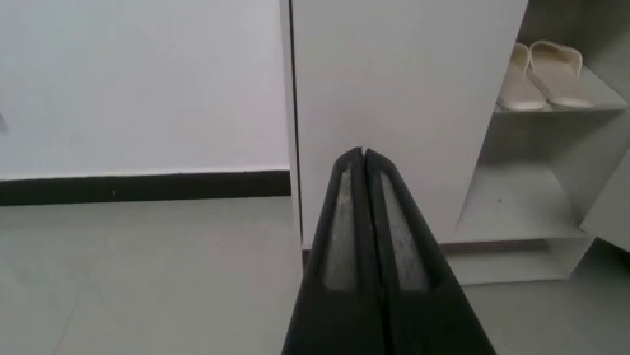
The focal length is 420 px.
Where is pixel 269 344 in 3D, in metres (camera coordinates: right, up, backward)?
(-0.078, -0.284, -0.709)

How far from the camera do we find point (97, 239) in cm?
87.0

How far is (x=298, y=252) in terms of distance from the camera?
82.5 centimetres

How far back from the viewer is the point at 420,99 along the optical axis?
49.3cm

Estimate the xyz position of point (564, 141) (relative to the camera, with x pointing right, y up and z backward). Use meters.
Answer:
(0.461, 0.066, -0.754)

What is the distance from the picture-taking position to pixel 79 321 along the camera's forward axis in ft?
2.455

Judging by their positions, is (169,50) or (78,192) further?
(78,192)

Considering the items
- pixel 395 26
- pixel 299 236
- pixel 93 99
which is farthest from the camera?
pixel 93 99

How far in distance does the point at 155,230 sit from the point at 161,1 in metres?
0.454

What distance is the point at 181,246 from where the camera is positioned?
856 millimetres

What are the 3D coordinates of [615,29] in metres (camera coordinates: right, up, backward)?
(0.456, 0.224, -0.616)

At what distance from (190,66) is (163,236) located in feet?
1.162

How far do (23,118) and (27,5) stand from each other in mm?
229

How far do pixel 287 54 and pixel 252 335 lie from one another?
1.640ft

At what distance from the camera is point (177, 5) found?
677 millimetres

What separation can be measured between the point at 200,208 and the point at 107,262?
209mm

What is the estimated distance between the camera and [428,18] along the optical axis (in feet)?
1.407

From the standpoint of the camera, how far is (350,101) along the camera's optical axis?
1.596ft

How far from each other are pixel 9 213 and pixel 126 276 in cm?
34.2

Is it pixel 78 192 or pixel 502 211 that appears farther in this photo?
pixel 78 192

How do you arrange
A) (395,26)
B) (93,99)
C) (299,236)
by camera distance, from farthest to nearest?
(93,99)
(299,236)
(395,26)

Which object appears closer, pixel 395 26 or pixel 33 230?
pixel 395 26

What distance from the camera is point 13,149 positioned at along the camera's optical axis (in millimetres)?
847
